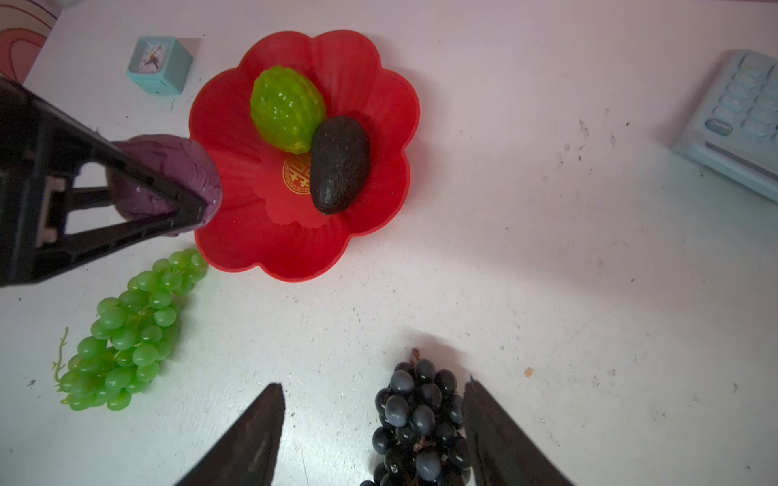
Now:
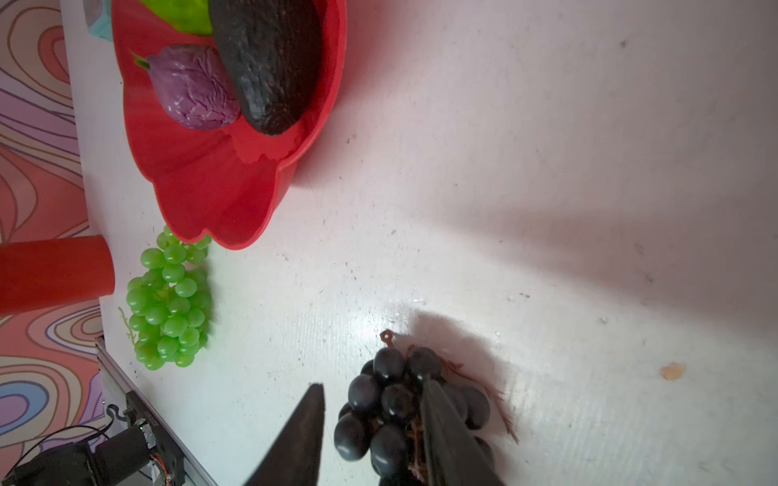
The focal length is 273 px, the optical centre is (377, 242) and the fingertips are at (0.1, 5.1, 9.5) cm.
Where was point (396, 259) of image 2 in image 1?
[393, 308]
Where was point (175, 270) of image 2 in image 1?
[165, 297]
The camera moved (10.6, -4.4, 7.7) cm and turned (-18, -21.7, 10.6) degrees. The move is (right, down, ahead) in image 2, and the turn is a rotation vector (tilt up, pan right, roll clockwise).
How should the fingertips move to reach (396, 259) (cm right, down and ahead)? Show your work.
Same point in image 1: (393, 308)
Lens distortion: small
Without the rotation = (393, 308) rotated by (18, 21.7, -10.6) degrees = (508, 208)
Shift in x = 508 - 396 = 112 px
Pixels from centre = 508 - 377 = 131 px
Depth = (focal length * move right - pixels from centre * move ahead) / shift = (273 * 10.6 - 131 * 7.7) / 112 = (2893.8 - 1008.7) / 112 = 1885.1 / 112 = 16.8 cm
Right of the camera = (x - centre x) * depth / focal length = (396 - 377) * 16.8 / 273 = 1.2 cm
Down from the camera = (y - centre y) * depth / focal length = (259 - 242) * 16.8 / 273 = 1.0 cm
Offset = (right, down, depth) - fingertips = (1.2, 1.0, 16.8) - (0.1, 5.1, 9.5) = (1.1, -4.1, 7.3) cm
Would closing now pinch that exact spot? no
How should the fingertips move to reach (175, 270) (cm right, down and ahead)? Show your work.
Same point in image 1: (165, 297)
Lens distortion: small
Without the rotation = (165, 297) rotated by (18, 21.7, -10.6) degrees = (305, 230)
Shift in x = 305 - 175 = 130 px
Pixels from centre = 305 - 377 = -72 px
Depth = (focal length * move right - pixels from centre * move ahead) / shift = (273 * 10.6 - (-72) * 7.7) / 130 = (2893.8 - (-554.4)) / 130 = 3448.2 / 130 = 26.5 cm
Right of the camera = (x - centre x) * depth / focal length = (175 - 377) * 26.5 / 273 = -19.6 cm
Down from the camera = (y - centre y) * depth / focal length = (270 - 242) * 26.5 / 273 = 2.7 cm
Offset = (right, down, depth) - fingertips = (-19.6, 2.7, 26.5) - (0.1, 5.1, 9.5) = (-19.7, -2.4, 17.0) cm
Would closing now pinch that exact spot? no
